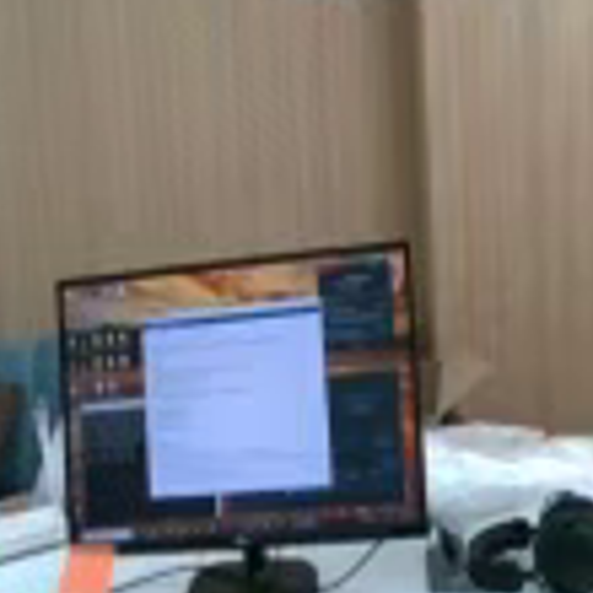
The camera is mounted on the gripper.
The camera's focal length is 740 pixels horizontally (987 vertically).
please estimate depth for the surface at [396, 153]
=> The camera is 2.74 m from the surface at [396, 153].
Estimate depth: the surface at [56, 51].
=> Roughly 2.63 m from the viewpoint.
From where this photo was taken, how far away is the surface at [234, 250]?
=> Maybe 2.73 m.
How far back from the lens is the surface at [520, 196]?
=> Maybe 2.57 m.
